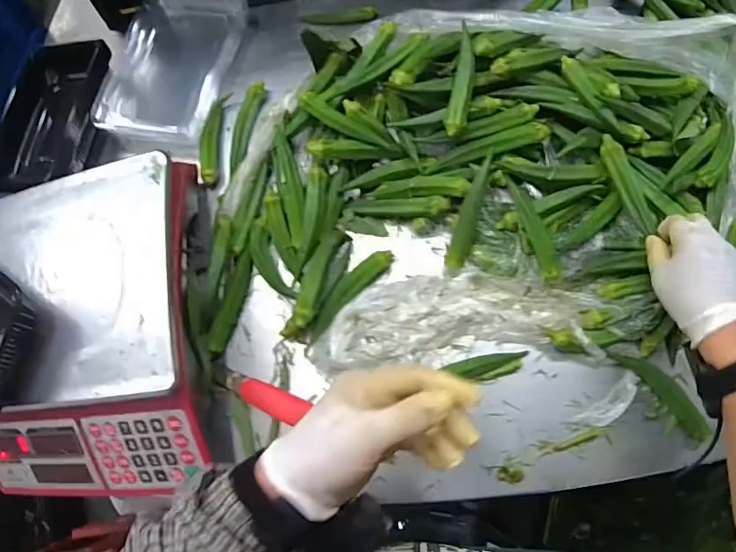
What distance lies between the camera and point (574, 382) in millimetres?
474

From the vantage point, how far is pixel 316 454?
0.28 metres

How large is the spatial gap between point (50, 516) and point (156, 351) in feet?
4.29

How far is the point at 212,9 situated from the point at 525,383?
22.60 inches

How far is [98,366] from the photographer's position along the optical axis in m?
0.42

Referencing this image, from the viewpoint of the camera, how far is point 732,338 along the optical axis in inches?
12.58

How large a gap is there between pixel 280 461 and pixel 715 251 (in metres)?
0.34

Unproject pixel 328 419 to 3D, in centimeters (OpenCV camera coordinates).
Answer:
(-2.4, 7.9, 29.1)

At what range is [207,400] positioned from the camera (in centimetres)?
49.1

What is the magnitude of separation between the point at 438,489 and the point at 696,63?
532 mm

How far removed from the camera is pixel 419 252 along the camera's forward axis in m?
0.53

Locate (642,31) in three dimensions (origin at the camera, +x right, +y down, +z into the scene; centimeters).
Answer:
(28.1, -25.8, 46.9)

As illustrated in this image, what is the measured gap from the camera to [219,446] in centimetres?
50.0

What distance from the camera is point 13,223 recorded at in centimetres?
47.5

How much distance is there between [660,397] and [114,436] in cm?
51.2

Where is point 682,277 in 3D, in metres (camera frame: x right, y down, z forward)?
(0.237, 0.003, 0.358)

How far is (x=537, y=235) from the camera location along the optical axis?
0.47 m
